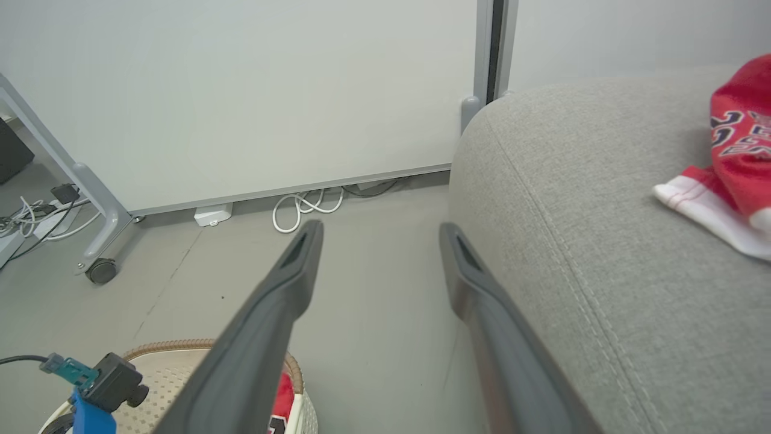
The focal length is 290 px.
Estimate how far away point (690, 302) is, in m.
0.13
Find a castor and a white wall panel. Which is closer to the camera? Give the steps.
Castor: pixel (100, 272), depth ≈ 69.5 cm
White wall panel: pixel (240, 90), depth ≈ 60.0 cm
Compare the depths: 60.0 < 69.5
Closer to the camera: white wall panel
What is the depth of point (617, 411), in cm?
12.9
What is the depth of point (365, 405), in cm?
43.6
